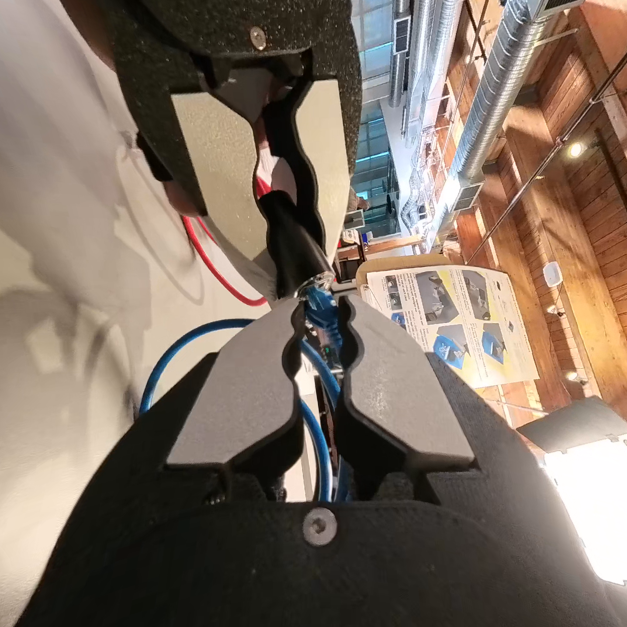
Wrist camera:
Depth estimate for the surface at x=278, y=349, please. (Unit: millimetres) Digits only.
96
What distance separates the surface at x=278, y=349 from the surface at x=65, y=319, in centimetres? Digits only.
13.7
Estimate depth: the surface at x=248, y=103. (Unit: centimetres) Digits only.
14.2
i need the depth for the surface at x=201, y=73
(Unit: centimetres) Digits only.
11.7
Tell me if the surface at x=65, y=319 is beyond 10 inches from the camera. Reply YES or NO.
NO
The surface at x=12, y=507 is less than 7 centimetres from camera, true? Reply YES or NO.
NO
